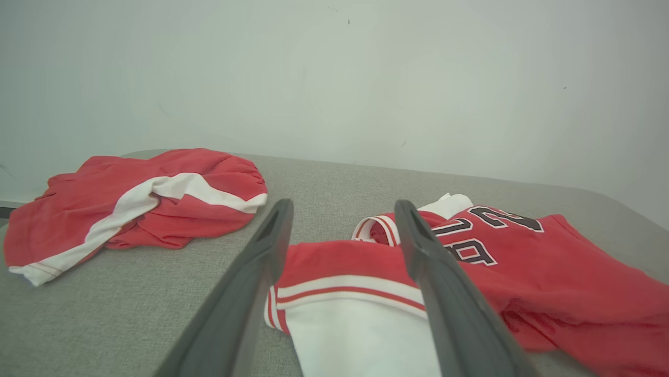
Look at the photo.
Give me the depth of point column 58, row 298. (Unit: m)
The camera is 0.188 m from point column 58, row 298.

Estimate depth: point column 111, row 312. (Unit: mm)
Looks like 186 mm.

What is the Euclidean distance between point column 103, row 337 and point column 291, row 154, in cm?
They're about 52.2 cm apart.

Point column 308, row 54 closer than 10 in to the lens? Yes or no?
no

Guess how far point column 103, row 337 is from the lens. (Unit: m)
It's 0.171 m away.

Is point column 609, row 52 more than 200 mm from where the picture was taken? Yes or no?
yes

